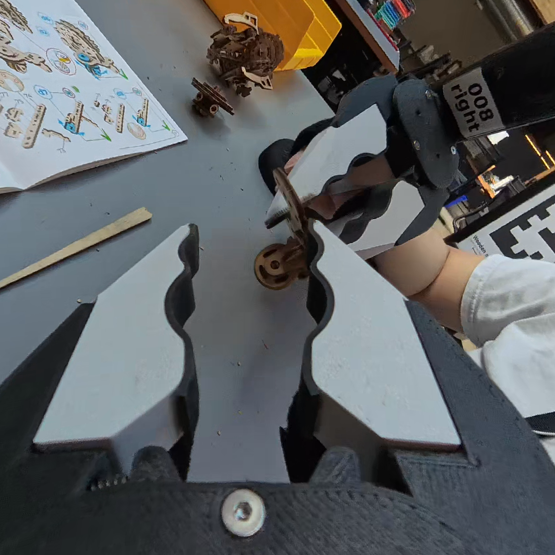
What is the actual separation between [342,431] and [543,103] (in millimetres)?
217

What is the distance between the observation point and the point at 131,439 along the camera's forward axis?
6.5cm

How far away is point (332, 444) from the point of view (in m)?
0.07

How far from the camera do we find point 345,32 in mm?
1580

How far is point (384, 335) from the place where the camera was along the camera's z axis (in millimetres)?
86

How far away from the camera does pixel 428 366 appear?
7.9 centimetres

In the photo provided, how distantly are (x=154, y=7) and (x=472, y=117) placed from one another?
0.34m

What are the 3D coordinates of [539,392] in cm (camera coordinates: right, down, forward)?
(20.4, 9.0, 30.8)

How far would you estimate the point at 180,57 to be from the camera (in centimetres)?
35.6

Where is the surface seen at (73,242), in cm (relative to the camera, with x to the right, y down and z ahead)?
(-10.4, -1.8, 17.9)

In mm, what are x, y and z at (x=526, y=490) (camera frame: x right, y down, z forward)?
(37, 32, 60)

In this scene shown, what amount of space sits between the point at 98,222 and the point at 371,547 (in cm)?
19.4

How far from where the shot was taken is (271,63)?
385mm

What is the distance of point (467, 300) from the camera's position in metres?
0.42

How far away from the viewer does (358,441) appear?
2.67 inches

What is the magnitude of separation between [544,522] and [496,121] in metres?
0.23
